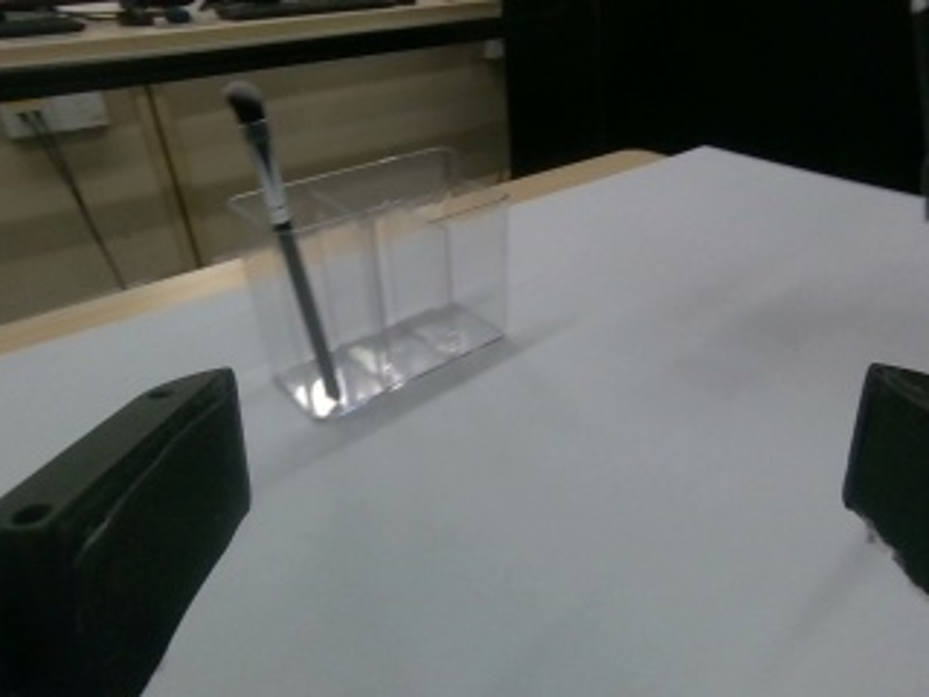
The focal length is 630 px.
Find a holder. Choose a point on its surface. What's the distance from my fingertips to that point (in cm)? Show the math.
Where the fingertips would meet: pixel (536, 390), depth: about 11.4 cm
Holder: pixel (399, 236), depth: about 29.2 cm
Forward = object depth - fingertip depth = 29.2 - 11.4 = 17.8 cm
Right of the fingertips: about -4.8 cm
Down from the fingertips: about -5.9 cm
Straight-line distance = sqrt(forward^2 + right^2 + down^2) = sqrt(17.8^2 + (-4.8)^2 + (-5.9)^2) = 19.4 cm
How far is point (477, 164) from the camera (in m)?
1.953
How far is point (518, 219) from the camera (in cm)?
53.2
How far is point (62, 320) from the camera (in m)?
0.453
